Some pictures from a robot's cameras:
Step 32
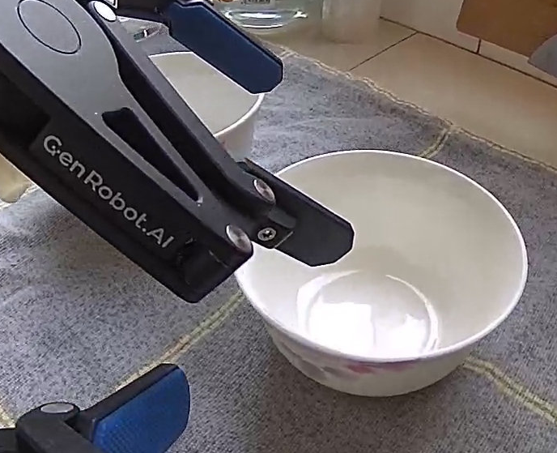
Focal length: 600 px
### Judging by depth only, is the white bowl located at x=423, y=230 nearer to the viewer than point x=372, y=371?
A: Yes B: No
B

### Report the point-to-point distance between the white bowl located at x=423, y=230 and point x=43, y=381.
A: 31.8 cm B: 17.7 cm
B

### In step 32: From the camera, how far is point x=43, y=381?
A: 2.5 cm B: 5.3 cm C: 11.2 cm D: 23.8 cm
D

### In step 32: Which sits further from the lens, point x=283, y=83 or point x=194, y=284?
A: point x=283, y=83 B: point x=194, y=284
A

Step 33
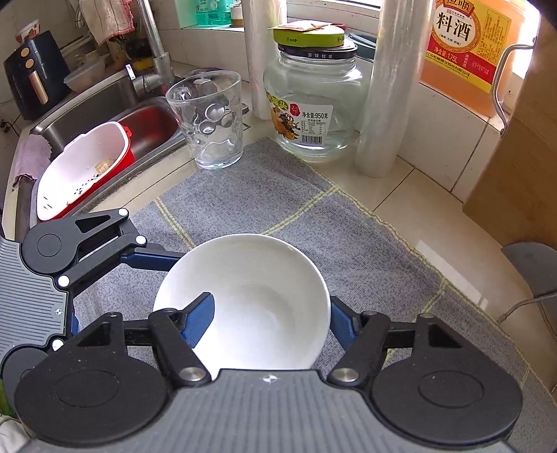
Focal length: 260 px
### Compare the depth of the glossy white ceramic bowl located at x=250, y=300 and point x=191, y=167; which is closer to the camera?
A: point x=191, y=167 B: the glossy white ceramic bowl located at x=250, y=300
B

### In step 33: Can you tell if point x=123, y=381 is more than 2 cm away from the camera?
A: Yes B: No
A

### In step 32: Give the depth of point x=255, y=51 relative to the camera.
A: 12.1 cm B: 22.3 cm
B

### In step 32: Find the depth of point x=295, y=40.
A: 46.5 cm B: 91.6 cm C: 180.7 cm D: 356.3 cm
A

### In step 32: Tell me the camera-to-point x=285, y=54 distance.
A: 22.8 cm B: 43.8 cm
B

